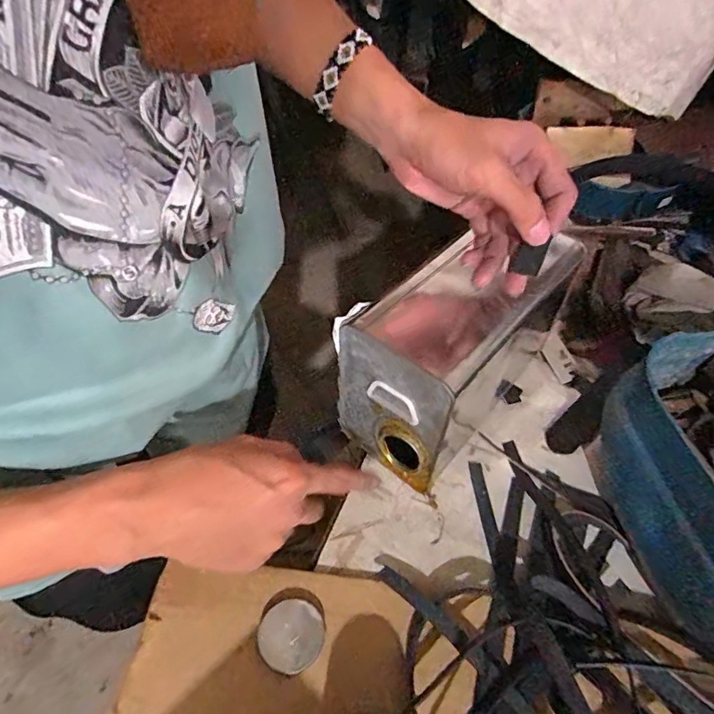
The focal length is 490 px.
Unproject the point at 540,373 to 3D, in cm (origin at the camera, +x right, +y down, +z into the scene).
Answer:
(21.4, 2.0, 55.2)

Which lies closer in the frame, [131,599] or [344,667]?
[344,667]

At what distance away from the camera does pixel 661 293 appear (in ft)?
1.797

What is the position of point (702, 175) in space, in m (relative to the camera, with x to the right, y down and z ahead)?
(0.530, -0.278, 0.716)

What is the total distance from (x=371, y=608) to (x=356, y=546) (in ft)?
0.171

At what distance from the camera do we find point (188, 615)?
0.375 meters

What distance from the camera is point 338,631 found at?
378 millimetres

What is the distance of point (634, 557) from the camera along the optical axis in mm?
416

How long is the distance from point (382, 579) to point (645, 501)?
0.845 feet

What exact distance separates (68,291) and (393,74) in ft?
0.802

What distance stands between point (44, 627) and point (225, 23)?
1.243 meters

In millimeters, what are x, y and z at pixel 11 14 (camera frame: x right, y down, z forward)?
(-115, -114, 171)

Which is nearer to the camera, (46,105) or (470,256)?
(46,105)

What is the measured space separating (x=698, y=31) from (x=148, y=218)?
867 mm

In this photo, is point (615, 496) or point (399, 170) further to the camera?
point (615, 496)

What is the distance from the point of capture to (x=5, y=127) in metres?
0.187

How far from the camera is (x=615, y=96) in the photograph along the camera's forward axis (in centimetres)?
76.8

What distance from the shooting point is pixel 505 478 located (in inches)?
18.49

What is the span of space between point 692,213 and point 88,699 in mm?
1393

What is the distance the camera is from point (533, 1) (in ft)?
2.153

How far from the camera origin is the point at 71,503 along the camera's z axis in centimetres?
28.4

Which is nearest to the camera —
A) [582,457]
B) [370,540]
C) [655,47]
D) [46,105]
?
[46,105]

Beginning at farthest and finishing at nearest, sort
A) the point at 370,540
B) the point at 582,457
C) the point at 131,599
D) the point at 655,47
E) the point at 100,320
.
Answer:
the point at 655,47
the point at 131,599
the point at 582,457
the point at 370,540
the point at 100,320
